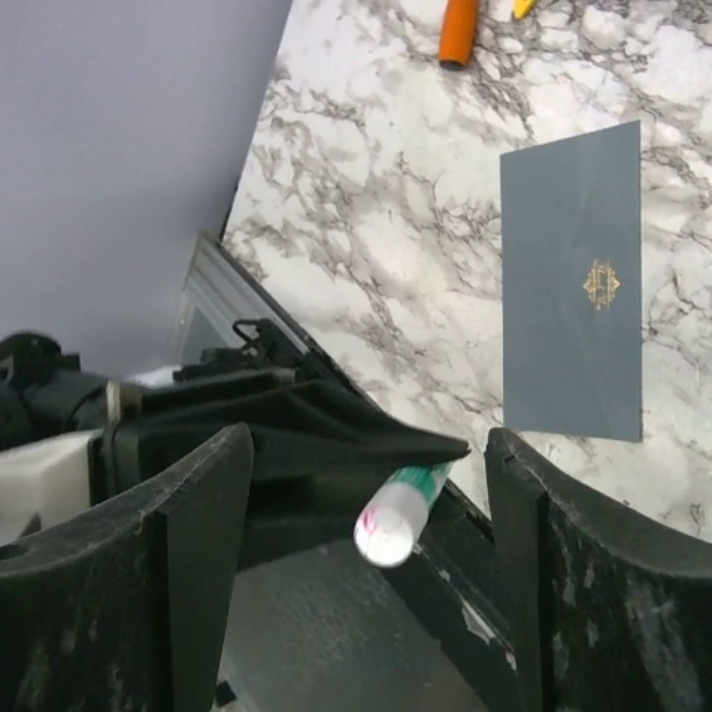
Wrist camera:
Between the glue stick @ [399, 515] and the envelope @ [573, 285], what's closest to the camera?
Closer: the glue stick

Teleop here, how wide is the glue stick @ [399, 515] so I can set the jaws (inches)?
0.8 in or so.

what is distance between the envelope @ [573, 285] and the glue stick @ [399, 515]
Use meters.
roughly 0.296 m

